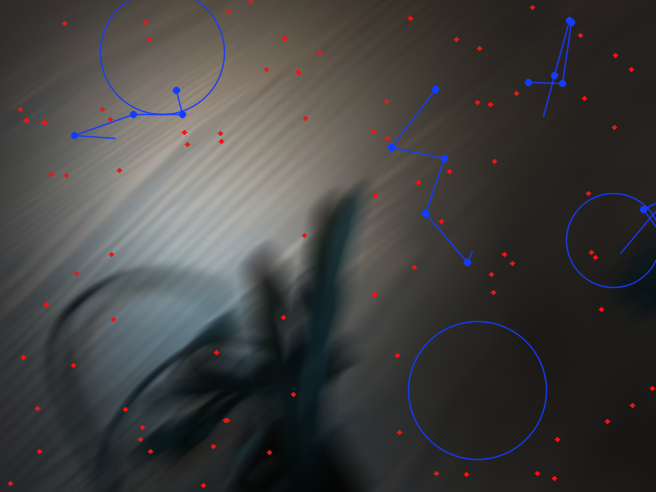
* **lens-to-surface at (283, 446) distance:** 3.0 inches
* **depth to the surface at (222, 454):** 13.3 inches
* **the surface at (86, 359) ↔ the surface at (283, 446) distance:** 12.1 inches
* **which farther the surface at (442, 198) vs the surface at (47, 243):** the surface at (442, 198)
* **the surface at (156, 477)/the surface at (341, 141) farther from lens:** the surface at (341, 141)
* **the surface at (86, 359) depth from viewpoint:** 13.4 inches
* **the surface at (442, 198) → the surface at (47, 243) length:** 11.9 inches
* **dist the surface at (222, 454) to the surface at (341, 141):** 10.2 inches
